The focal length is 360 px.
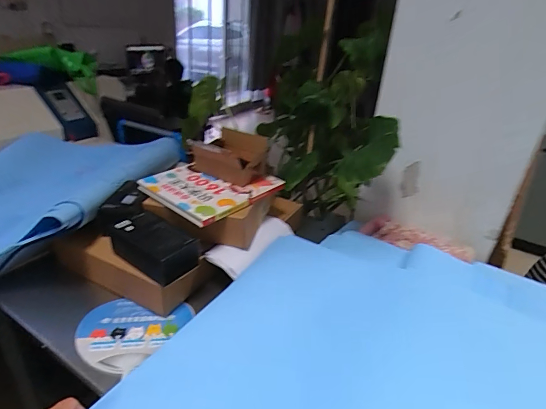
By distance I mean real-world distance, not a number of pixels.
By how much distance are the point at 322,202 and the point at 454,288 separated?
77.7 cm

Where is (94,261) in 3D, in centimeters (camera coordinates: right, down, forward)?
(-41.4, 13.2, 83.1)

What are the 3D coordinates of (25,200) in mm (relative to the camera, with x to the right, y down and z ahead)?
(-787, -12, 1137)

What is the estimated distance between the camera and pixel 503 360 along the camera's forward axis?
0.643 meters

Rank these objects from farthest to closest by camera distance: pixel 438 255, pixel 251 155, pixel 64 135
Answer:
pixel 64 135, pixel 251 155, pixel 438 255

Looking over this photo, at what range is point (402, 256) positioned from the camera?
2.932 ft

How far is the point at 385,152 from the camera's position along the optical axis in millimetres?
838

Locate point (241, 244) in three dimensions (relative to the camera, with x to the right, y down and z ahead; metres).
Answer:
(-0.075, 0.097, 0.866)

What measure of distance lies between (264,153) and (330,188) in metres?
0.485

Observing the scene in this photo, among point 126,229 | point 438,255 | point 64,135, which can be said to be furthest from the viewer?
point 64,135

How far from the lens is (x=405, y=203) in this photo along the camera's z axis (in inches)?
44.47

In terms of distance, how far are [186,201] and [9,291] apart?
0.459m

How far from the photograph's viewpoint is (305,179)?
1.176 meters

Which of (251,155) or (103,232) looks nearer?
(103,232)

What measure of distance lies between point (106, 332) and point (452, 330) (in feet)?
2.273

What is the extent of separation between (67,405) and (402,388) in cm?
54.9

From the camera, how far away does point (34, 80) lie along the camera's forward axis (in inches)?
67.97

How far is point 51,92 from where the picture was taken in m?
1.758

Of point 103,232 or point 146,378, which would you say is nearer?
point 146,378

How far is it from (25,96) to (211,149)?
134.7 centimetres

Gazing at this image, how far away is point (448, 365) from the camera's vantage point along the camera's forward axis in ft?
2.164

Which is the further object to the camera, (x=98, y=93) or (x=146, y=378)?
(x=98, y=93)

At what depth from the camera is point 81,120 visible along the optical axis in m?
1.783
